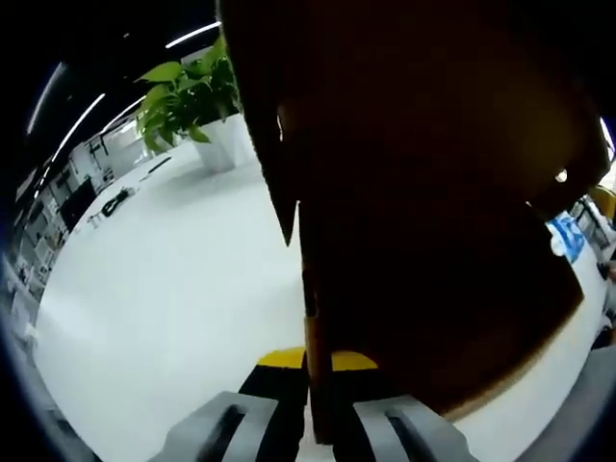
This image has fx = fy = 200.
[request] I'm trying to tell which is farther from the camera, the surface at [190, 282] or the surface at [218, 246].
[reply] The surface at [218, 246].
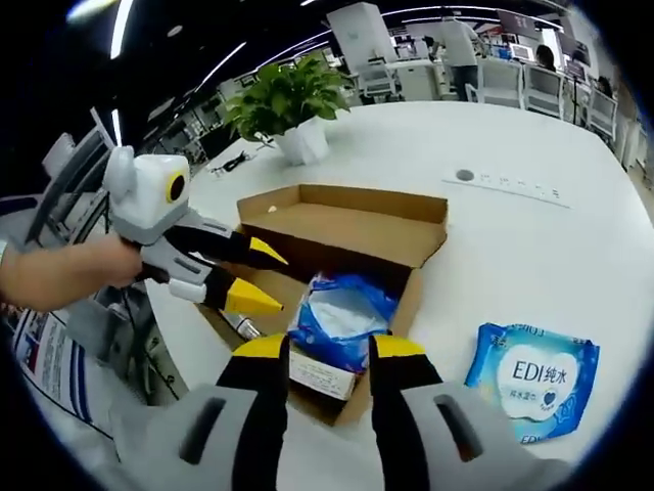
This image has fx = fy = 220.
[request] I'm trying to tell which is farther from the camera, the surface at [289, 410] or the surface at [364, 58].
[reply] The surface at [364, 58].
